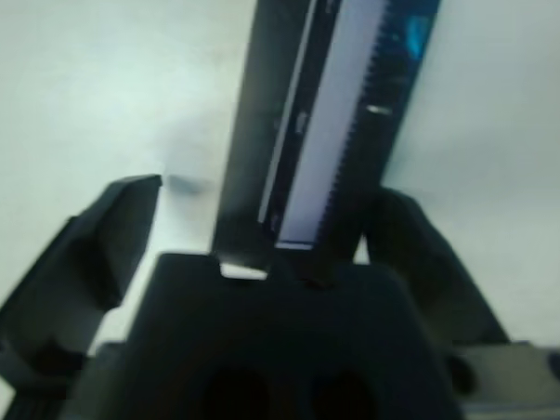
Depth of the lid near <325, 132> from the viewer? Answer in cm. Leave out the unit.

9.4

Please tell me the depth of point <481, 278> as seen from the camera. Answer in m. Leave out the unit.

0.134

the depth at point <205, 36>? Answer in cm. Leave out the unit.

10.4

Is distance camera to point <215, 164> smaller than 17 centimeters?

Yes.

